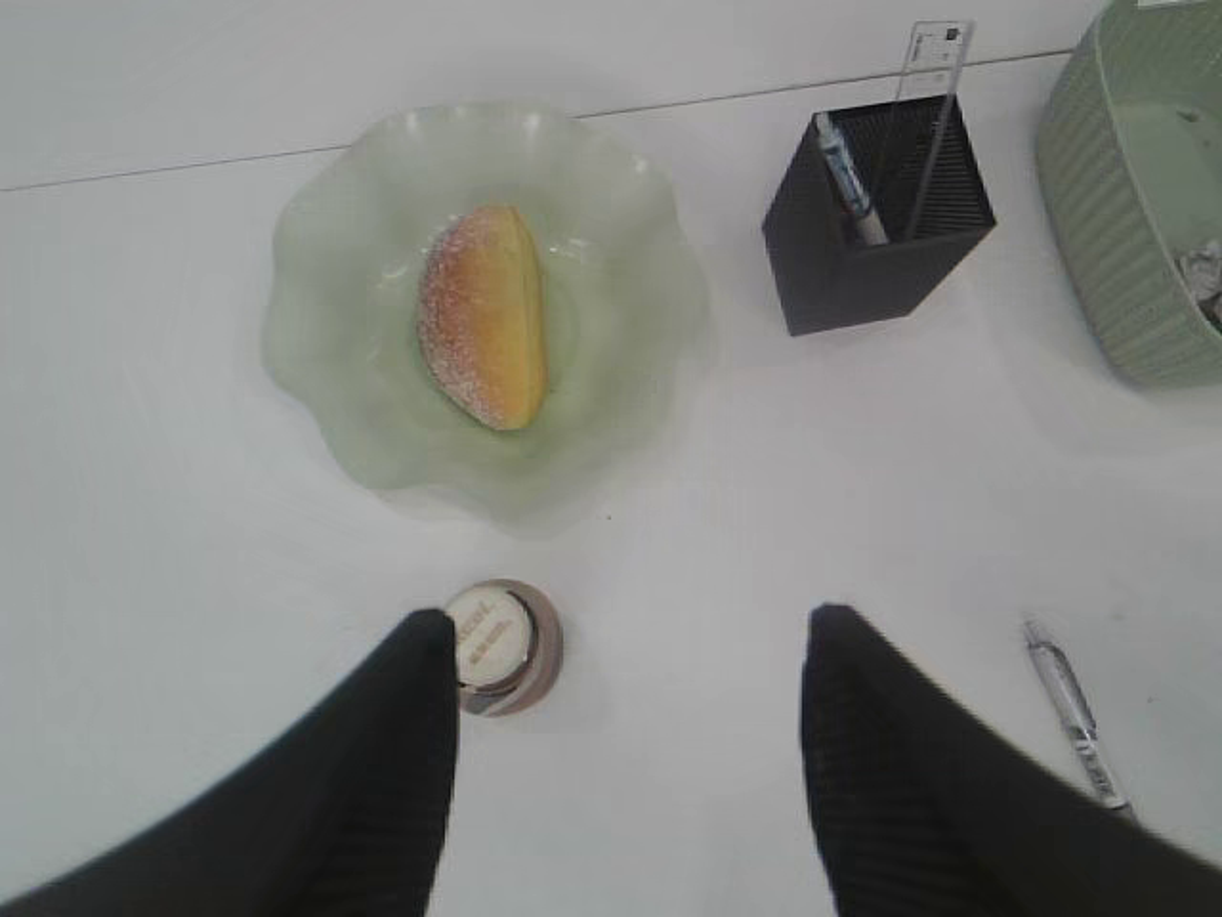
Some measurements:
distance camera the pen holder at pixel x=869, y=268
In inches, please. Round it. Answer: 18
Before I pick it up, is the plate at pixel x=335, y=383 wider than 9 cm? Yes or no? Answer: Yes
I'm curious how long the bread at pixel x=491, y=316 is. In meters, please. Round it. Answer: 0.11
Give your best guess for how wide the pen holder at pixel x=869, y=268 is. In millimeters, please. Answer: 123
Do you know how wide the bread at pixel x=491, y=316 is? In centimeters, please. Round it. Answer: 6
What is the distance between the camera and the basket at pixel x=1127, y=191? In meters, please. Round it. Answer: 0.47
